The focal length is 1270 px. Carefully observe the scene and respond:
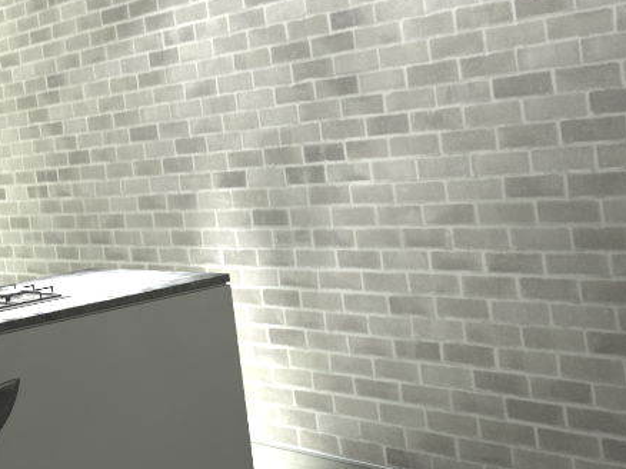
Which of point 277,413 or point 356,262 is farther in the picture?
point 277,413

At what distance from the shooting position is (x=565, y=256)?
436 centimetres

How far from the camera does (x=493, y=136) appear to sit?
4.51m

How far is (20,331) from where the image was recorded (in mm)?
3655

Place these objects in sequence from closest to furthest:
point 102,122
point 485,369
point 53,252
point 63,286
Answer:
point 63,286, point 485,369, point 102,122, point 53,252

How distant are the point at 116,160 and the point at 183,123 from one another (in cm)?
67

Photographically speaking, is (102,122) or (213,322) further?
(102,122)

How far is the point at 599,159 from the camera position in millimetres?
4186

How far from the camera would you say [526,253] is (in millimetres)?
4491

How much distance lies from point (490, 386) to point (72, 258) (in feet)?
9.99

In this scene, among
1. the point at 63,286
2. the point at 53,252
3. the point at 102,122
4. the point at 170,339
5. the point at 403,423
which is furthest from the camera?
the point at 53,252

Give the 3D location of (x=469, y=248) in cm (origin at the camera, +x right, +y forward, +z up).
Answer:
(56, 469, -5)

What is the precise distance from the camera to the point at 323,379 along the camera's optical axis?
17.9 ft

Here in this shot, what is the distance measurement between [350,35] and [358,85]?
0.65 feet

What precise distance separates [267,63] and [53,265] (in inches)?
93.5

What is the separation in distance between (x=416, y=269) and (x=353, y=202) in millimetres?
407

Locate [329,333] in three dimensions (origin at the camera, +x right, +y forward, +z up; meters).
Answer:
(0.06, 5.38, -0.41)

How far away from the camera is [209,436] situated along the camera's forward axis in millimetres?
4078

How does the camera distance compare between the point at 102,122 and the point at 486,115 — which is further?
the point at 102,122

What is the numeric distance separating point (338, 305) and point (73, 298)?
1.59 m

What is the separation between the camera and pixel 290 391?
222 inches

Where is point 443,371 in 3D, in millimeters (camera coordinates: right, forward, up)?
(486, 4899, -508)

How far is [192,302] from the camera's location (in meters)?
4.04
